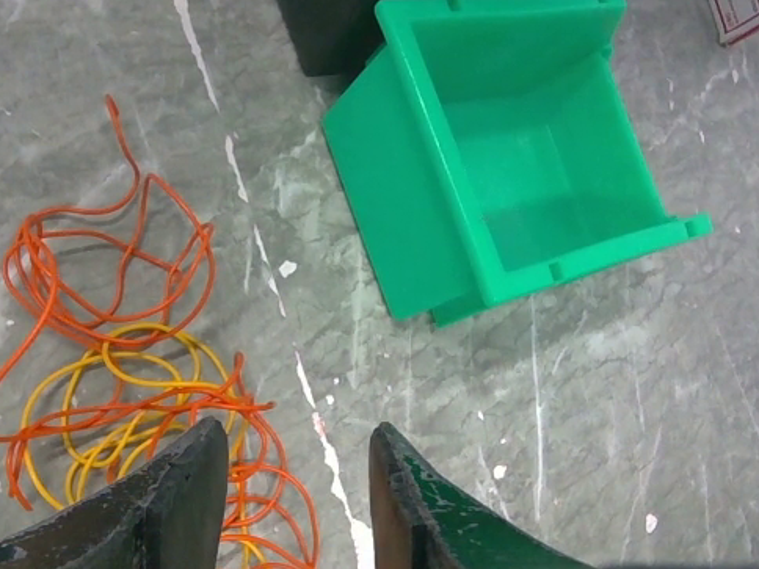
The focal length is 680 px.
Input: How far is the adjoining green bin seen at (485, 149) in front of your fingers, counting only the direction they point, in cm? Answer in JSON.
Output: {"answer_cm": 23.0}
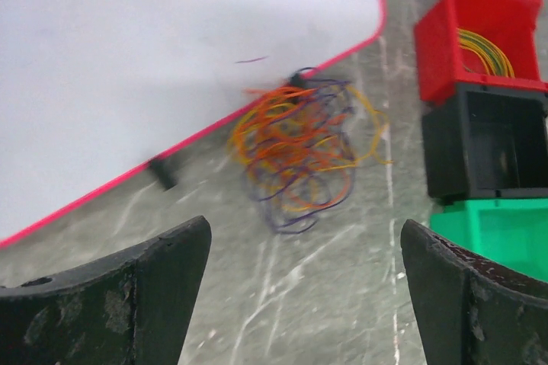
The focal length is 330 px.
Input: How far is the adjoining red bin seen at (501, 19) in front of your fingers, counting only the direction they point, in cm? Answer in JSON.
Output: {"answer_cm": 34.5}
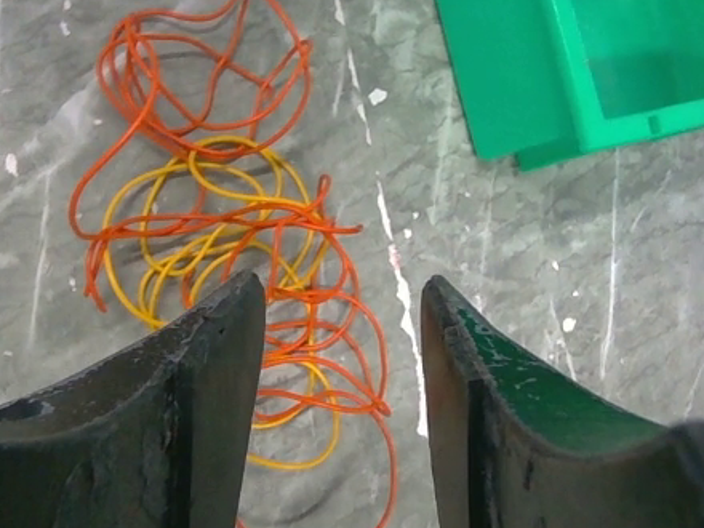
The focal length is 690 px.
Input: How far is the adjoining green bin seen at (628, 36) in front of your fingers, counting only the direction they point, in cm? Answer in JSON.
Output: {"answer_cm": 22.3}
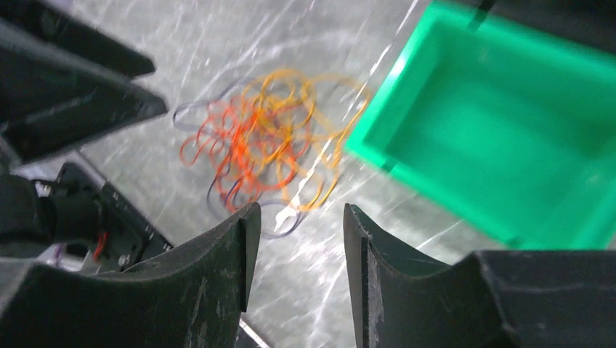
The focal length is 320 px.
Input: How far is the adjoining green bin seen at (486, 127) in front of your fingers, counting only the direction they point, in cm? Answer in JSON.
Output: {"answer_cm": 12.1}
